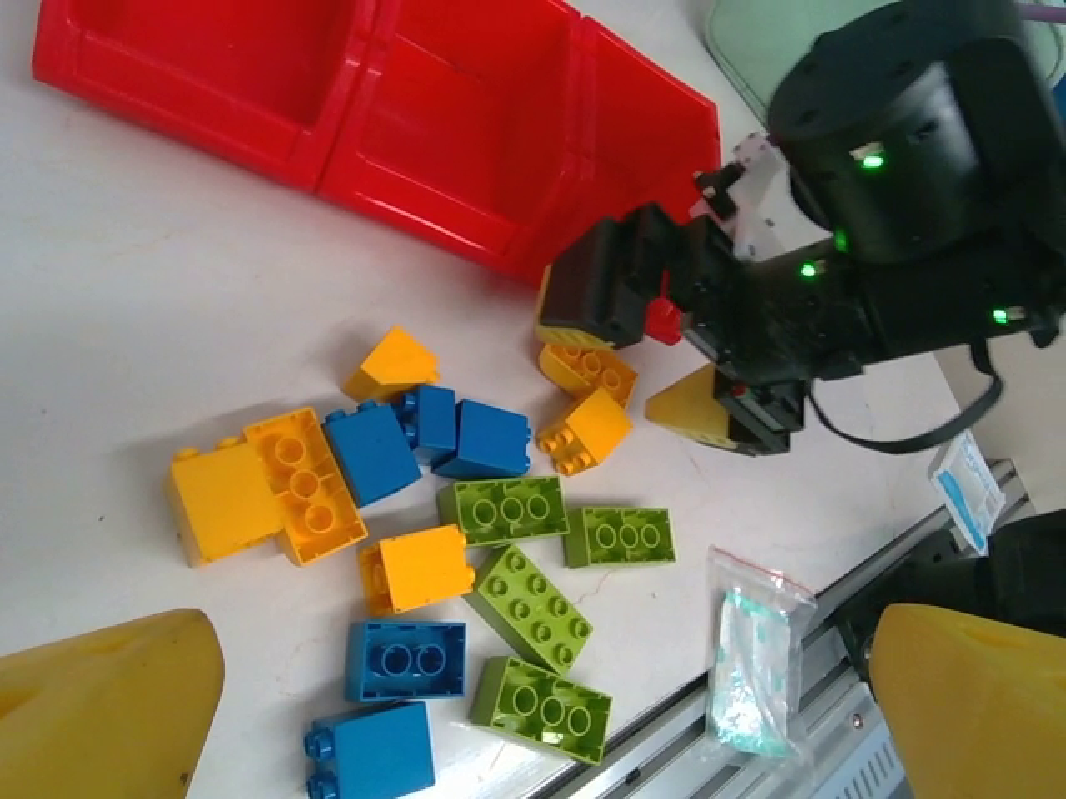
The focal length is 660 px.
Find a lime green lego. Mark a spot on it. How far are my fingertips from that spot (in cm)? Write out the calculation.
Where the fingertips would meet: pixel (544, 642), depth ≈ 9.4 cm
Lime green lego: pixel (497, 511), depth ≈ 32.8 cm
Forward = object depth - fingertip depth = 32.8 - 9.4 = 23.4 cm
Right of the fingertips ≈ -2.0 cm
Down from the fingertips ≈ 2.2 cm
Distance = sqrt(forward^2 + right^2 + down^2) = sqrt(23.4^2 + (-2.0)^2 + 2.2^2) = 23.6 cm
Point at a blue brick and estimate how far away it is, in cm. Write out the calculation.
Location: (372, 756)
Edge pixels: (313, 761), (431, 747)
Apparent size = sqrt((431 - 313)^2 + (761 - 747)^2) = 119 px
Actual size ≈ 4.6 cm
Depth = focal length * actual size / apparent size = 660 * 4.6 / 119 = 25.5 cm
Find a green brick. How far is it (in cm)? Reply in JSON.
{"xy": [527, 703], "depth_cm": 30.6}
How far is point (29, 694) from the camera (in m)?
0.071
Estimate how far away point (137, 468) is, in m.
0.266
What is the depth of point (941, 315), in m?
0.234
